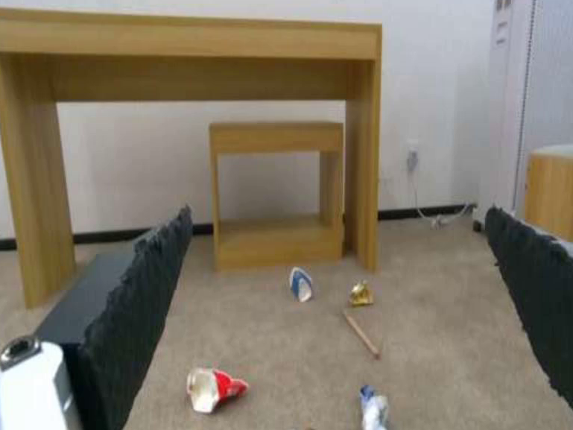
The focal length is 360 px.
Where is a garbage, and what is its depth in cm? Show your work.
Pixel: (216, 391)
Edge pixels: (186, 390), (247, 390)
Apparent size = 247 - 186 = 61 px
Real size ≈ 14.7 cm
Distance from the camera = focal length × real size / apparent size = 360 × 14.7 / 61 = 86.8 cm
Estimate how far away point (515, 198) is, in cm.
174.2
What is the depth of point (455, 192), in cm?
230.5
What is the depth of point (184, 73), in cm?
157.9
